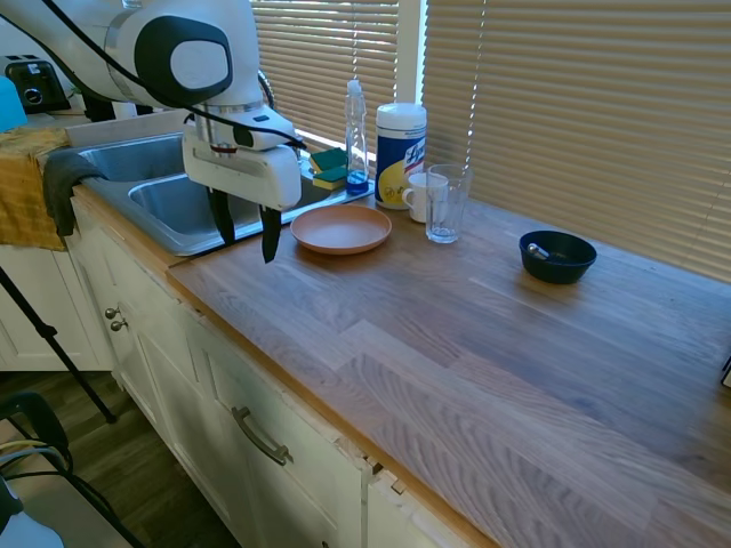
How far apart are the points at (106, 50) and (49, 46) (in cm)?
7.1
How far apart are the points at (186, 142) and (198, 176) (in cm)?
4.8
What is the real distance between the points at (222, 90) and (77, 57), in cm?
14.5
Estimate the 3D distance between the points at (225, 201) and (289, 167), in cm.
15.7
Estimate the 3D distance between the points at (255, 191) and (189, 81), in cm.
16.2
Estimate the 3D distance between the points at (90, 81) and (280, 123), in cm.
20.3
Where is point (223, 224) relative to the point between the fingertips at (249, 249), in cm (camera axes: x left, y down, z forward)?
3.8, -3.7, -0.6
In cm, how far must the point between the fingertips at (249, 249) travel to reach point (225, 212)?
6.4
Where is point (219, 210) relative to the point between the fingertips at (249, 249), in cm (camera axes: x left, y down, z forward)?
3.9, -5.6, -1.7
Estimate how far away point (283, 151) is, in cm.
55.3
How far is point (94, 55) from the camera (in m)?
0.453
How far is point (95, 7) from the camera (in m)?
0.469
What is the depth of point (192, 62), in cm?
44.8
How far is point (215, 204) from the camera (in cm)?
66.3
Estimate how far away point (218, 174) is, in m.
0.614
